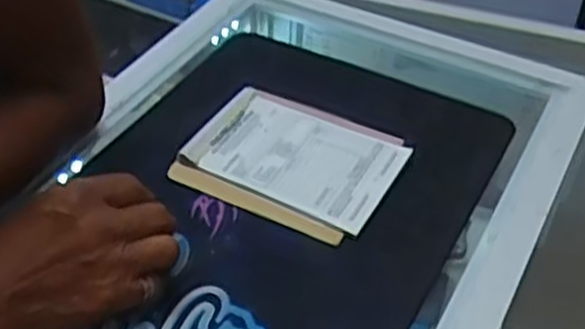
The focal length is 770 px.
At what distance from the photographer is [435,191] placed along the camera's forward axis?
0.630m

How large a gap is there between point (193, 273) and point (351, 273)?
116mm

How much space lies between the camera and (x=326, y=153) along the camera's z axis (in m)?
0.649

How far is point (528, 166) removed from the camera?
2.184ft

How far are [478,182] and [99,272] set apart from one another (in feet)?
1.033

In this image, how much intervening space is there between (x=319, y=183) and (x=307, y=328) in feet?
0.444

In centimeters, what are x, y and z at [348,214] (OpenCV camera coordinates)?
(4.4, 3.9, 59.9)

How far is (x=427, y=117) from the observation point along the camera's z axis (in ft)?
2.283

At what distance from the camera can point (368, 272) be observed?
564 mm

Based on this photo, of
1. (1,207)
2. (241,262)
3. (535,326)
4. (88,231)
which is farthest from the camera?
(535,326)

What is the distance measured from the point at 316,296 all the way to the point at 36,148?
0.264m

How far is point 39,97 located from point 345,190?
0.256 meters

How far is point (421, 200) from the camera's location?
62.2cm

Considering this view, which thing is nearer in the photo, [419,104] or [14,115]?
[14,115]

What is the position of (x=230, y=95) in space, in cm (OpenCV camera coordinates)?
(-5.7, -6.3, 70.8)

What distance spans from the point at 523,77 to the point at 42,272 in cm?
49.9

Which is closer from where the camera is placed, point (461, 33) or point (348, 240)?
point (348, 240)

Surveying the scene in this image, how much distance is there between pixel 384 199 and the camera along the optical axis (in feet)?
2.027

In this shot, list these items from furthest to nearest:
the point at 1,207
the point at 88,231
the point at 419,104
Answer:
the point at 419,104
the point at 1,207
the point at 88,231

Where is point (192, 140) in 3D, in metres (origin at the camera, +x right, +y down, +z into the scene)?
(-0.086, -0.021, 0.659)

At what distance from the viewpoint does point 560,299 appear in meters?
1.062

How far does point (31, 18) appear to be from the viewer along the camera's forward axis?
0.572 metres
